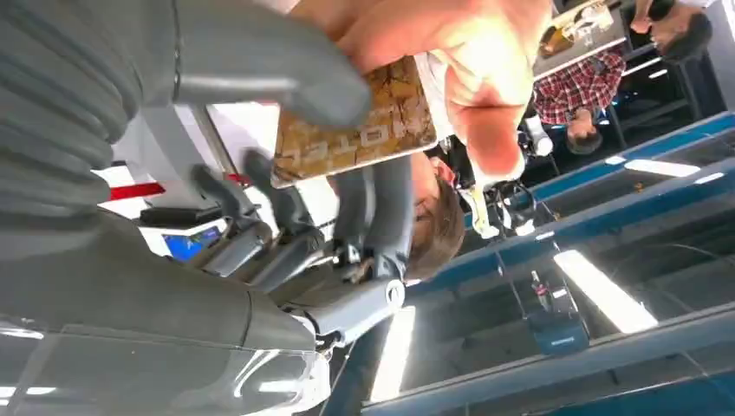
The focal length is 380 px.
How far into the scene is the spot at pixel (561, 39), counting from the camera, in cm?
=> 237.2cm
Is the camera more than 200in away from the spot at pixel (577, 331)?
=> no
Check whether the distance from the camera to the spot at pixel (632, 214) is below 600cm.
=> yes
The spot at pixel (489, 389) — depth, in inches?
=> 90.2in
